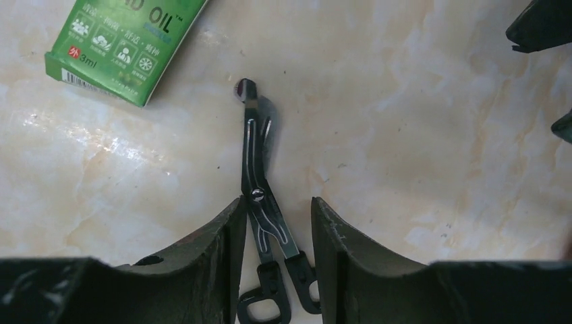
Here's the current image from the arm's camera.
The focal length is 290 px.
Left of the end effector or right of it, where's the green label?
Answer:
left
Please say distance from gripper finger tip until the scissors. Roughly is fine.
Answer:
around 0.01 m
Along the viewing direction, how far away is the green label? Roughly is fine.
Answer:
around 0.10 m
